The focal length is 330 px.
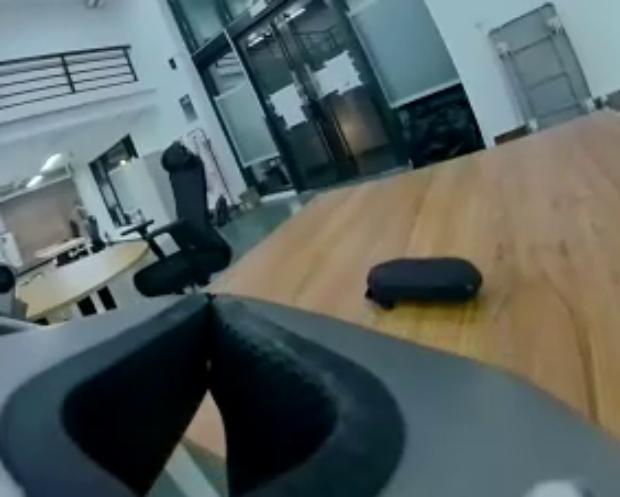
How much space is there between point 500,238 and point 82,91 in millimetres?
5338

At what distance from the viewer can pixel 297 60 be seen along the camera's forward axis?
3769 millimetres

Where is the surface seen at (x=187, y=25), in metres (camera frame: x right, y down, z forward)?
(-1.837, -3.509, 4.212)

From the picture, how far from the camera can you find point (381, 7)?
3040 millimetres

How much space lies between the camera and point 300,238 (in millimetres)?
925

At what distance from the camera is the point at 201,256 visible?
6.079 feet

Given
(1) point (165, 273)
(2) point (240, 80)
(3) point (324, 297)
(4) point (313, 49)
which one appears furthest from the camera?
(2) point (240, 80)

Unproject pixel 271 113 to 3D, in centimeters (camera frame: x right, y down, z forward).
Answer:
(-48.6, -186.1, 437.5)

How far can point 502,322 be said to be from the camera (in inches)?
15.41

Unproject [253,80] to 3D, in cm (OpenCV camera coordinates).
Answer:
(-71.2, -231.7, 418.9)

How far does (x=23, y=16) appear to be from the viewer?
3.063m

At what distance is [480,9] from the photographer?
7.880 ft

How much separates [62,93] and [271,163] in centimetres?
350.8

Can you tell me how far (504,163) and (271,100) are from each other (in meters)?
4.043

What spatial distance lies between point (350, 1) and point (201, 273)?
3353 millimetres

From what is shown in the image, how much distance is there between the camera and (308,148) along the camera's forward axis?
4412 millimetres

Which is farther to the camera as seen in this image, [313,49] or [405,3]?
[313,49]

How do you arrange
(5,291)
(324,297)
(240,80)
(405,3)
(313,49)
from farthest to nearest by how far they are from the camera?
(240,80), (313,49), (405,3), (324,297), (5,291)

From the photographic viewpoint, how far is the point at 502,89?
8.889ft

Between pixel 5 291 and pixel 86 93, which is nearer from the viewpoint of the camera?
pixel 5 291

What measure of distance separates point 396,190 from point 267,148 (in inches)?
160.63

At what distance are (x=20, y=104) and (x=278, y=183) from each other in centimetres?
396.7

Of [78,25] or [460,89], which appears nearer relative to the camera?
[460,89]
